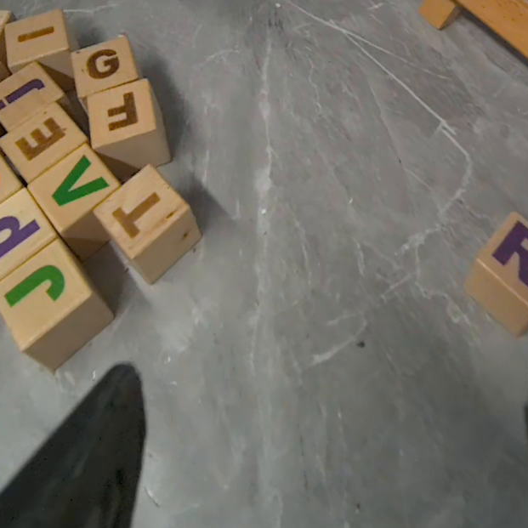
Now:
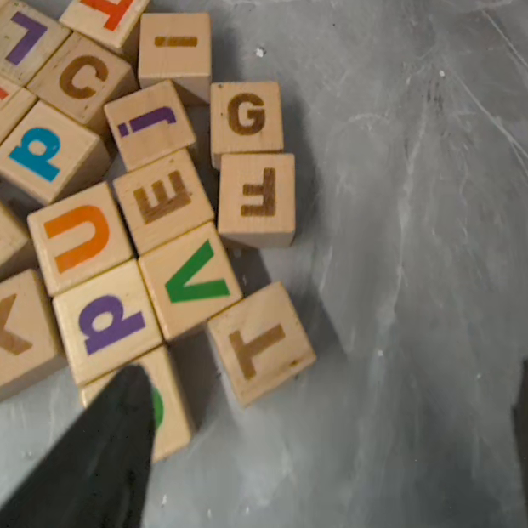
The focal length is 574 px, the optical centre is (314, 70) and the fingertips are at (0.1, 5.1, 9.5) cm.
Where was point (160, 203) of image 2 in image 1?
[39, 143]
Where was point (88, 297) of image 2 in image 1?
out of view
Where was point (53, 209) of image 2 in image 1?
out of view
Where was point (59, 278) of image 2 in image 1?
out of view
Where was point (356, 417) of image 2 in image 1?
[251, 262]
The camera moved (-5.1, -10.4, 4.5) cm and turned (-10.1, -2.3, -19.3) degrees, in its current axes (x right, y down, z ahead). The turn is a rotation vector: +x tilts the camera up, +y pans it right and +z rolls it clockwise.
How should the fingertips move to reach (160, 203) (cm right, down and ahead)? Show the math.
Match in image 1: (39, 143)
Lens distortion: small
Without the rotation = (39, 143) rotated by (10.1, 2.3, 19.3) degrees = (73, -47)
Disparity in y = -47 − 203 = -250 px
Pixels from centre = -47 − 70 = -117 px
Depth = (focal length × move down − pixels from centre × move ahead) ÷ disparity = (574 × (-10.4) − (-117) × 4.5) ÷ (-250) = (-5969.6 − (-526.5)) ÷ (-250) = -5443.1 ÷ (-250) = 21.8 cm
Right of the camera ≈ -5.9 cm
Down from the camera ≈ 4.7 cm
From the fingertips = (right, down, depth) − fingertips = (-5.9, 4.7, 21.8) − (0.1, 5.1, 9.5) = (-6.0, -0.4, 12.3) cm
Is that point where the fingertips would close? no
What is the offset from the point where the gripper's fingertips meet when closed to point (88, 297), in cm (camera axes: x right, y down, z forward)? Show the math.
Match in image 1: out of view, so can't triangulate
Estimated depth ≈ 20.1 cm
Right of the camera ≈ -8.0 cm
Down from the camera ≈ 7.4 cm
From the fingertips = (right, down, depth) − fingertips = (-8.0, 7.4, 20.1) − (0.1, 5.1, 9.5) = (-8.1, 2.3, 10.6) cm
Is that point where the fingertips would close? no
